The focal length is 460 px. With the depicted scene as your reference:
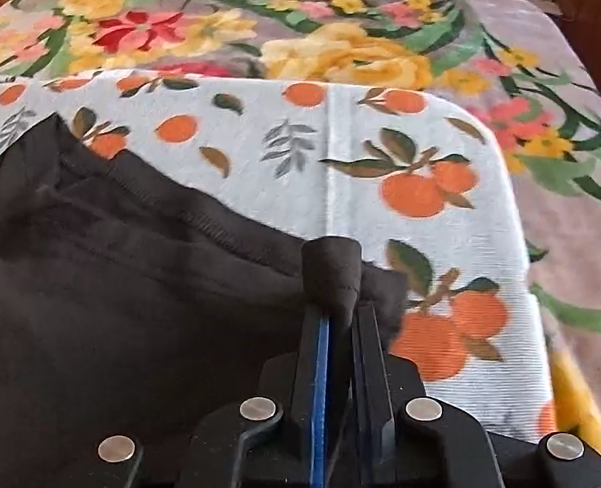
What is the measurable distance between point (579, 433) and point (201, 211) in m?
0.394

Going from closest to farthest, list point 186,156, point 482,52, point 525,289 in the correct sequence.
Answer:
point 525,289
point 186,156
point 482,52

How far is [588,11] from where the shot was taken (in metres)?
1.287

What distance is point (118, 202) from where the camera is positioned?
17.6 cm

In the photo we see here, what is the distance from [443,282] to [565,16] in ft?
6.103

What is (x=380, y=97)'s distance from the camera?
0.754 feet

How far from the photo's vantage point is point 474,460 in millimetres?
64

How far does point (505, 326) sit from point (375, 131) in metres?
0.112

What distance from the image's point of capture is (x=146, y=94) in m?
0.236

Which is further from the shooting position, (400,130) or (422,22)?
(422,22)

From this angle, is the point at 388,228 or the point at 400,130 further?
the point at 400,130

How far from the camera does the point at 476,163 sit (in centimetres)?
19.9

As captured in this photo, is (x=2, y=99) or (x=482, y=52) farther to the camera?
(x=482, y=52)

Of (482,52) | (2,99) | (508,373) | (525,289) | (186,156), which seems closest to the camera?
(508,373)

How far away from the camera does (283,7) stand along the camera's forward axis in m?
0.889

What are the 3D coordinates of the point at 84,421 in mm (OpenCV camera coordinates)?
(-67, 56, 122)

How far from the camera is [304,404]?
3.18 inches

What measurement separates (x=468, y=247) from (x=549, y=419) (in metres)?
0.074

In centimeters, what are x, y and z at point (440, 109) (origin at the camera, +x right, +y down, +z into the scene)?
(7.2, -6.9, 22.3)

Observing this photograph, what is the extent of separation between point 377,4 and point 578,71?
1.548 feet

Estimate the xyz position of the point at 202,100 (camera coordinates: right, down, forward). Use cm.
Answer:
(-5.3, -7.4, 23.0)

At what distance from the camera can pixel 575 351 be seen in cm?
40.0

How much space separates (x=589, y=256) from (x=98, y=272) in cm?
53.8
